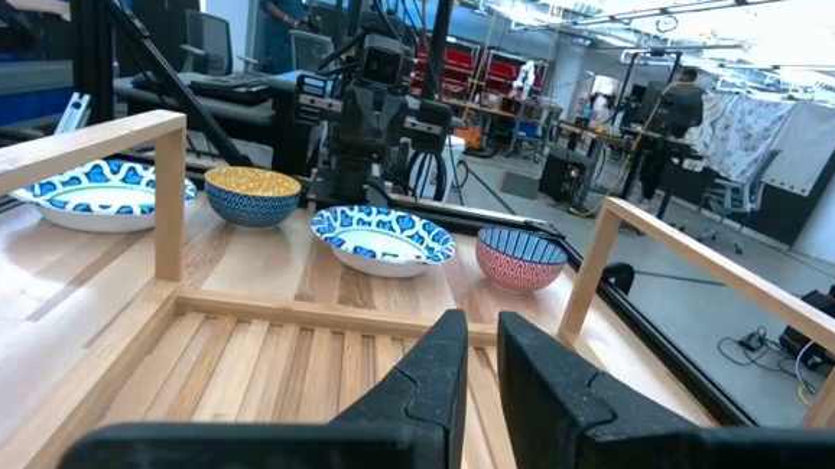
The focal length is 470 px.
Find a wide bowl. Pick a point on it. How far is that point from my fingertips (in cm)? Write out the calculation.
Where the fingertips would meet: pixel (484, 330), depth ≈ 10.9 cm
Wide bowl: pixel (252, 192), depth ≈ 61.5 cm
Forward = object depth - fingertip depth = 61.5 - 10.9 = 50.6 cm
Right of the fingertips ≈ -25.7 cm
Down from the fingertips ≈ -9.5 cm
Distance = sqrt(forward^2 + right^2 + down^2) = sqrt(50.6^2 + (-25.7)^2 + (-9.5)^2) = 57.5 cm
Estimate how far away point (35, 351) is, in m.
0.319
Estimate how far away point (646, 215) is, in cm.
38.7
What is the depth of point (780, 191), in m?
5.372
